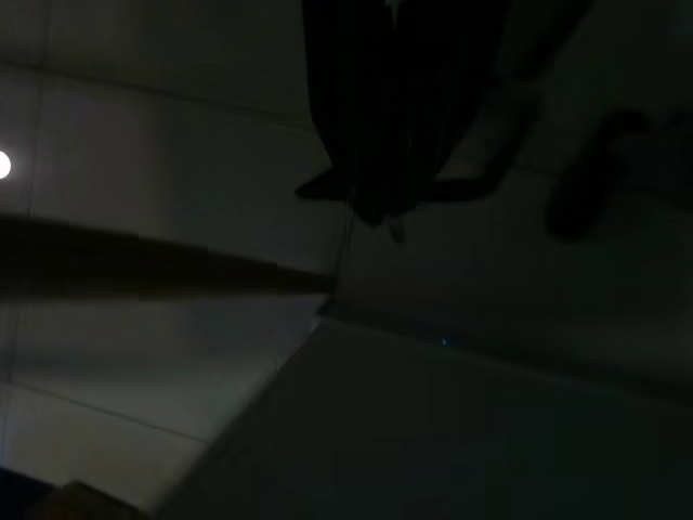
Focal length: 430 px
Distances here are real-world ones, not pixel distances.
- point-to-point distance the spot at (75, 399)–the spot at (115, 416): 10 centimeters
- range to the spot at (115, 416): 82 centimeters
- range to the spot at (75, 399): 83 centimeters
